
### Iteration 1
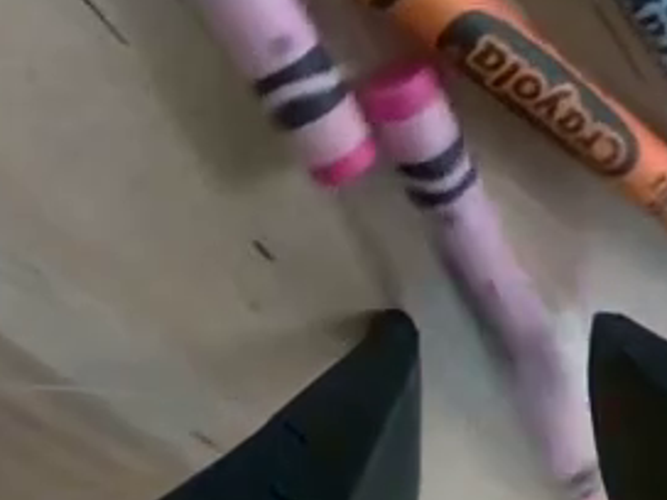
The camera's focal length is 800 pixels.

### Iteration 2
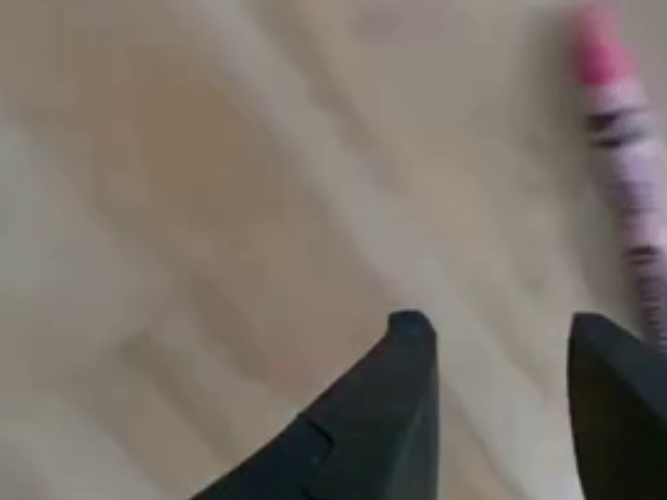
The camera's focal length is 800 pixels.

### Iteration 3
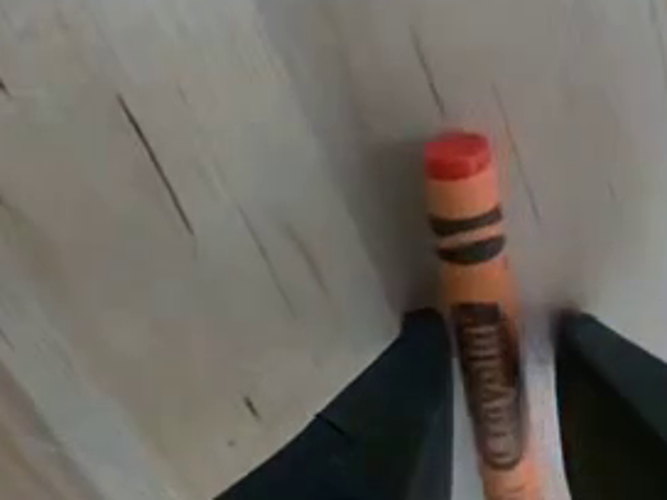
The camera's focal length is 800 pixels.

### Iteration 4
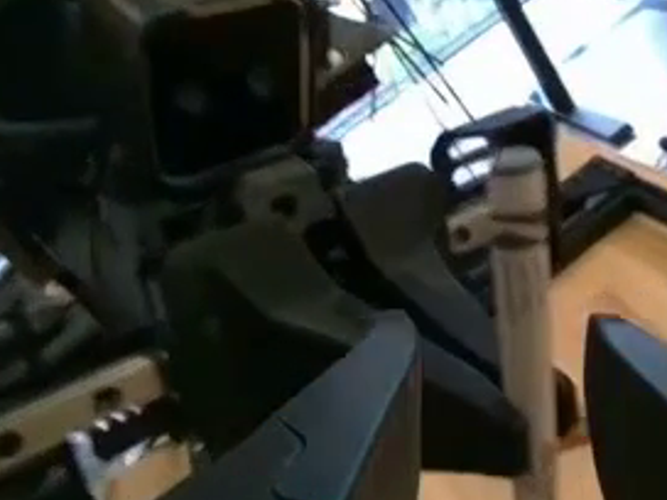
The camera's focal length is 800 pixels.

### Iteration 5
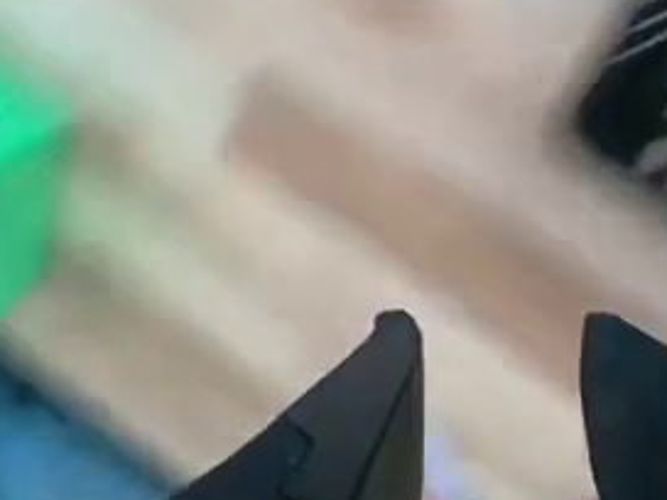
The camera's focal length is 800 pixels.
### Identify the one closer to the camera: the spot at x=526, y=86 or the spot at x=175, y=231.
From the camera's viewpoint, the closer of the spot at x=526, y=86 and the spot at x=175, y=231 is the spot at x=526, y=86.

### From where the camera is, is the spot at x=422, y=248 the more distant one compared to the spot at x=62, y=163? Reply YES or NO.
NO

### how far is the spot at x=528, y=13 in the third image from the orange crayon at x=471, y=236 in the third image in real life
Going straight from the orange crayon at x=471, y=236 in the third image to the spot at x=528, y=13 in the third image covers 2.7 centimeters.

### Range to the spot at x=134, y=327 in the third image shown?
The spot at x=134, y=327 in the third image shown has a depth from the camera of 11.7 centimeters.

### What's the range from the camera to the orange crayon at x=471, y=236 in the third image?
From the lens, the orange crayon at x=471, y=236 in the third image is about 9.4 centimeters away.

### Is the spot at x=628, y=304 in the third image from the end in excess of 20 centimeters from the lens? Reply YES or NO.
NO

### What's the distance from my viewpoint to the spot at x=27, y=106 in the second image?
Measured from the camera, the spot at x=27, y=106 in the second image is 13.4 centimeters away.

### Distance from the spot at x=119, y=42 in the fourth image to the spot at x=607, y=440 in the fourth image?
The 3D distance between the spot at x=607, y=440 in the fourth image and the spot at x=119, y=42 in the fourth image comes to 14.1 centimeters.

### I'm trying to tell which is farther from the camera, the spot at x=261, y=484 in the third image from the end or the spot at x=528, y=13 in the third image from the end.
Ranking the spot at x=261, y=484 in the third image from the end and the spot at x=528, y=13 in the third image from the end by depth, the farther comes out as the spot at x=528, y=13 in the third image from the end.

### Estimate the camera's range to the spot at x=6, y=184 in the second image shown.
The spot at x=6, y=184 in the second image shown appears at a camera distance of 14.0 centimeters.

